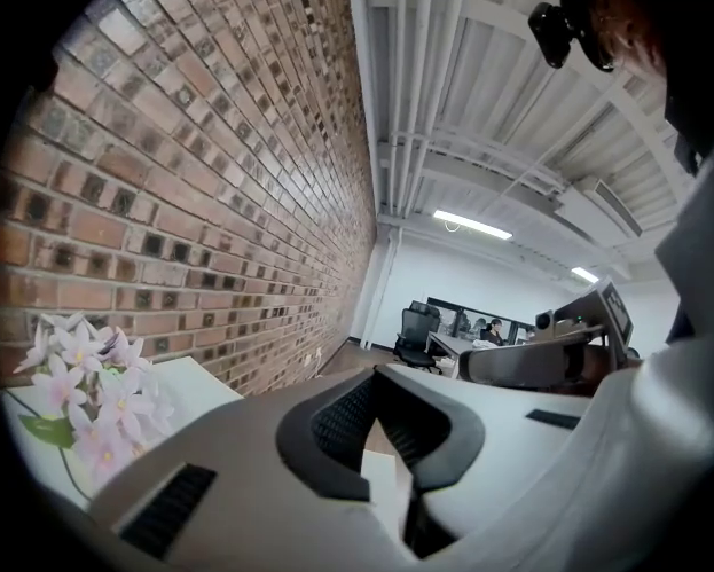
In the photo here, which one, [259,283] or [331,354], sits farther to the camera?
[331,354]

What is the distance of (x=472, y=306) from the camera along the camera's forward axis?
3.205 metres

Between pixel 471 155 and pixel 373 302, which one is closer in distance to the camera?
pixel 471 155

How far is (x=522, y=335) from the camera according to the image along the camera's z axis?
9.981 feet

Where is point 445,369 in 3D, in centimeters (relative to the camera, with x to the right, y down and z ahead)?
(158.4, 155.0, 275.6)

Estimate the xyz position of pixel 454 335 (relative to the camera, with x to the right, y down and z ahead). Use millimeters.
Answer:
(2047, 1066, 3275)

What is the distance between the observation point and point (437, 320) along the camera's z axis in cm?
267.4

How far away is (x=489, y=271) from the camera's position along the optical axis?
3202 millimetres

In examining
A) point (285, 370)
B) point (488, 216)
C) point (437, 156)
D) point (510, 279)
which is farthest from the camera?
point (510, 279)

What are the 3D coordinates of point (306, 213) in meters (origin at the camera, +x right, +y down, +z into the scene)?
(-0.259, -0.364, 0.822)

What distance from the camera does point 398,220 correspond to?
290.0cm

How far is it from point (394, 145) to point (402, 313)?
215.3 cm

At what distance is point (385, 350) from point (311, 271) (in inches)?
108.50

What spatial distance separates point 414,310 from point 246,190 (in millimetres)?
2534

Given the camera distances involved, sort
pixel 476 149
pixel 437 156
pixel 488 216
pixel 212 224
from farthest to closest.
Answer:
pixel 488 216 → pixel 437 156 → pixel 476 149 → pixel 212 224

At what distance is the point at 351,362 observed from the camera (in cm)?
241.1

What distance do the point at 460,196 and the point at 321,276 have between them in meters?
2.528

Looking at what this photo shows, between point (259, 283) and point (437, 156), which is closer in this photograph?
point (259, 283)

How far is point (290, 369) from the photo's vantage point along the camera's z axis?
43.54 inches

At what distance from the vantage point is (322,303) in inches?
57.50

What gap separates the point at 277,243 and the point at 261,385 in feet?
2.390

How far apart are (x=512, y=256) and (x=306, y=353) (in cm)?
404.5

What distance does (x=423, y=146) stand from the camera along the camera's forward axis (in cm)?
124.9
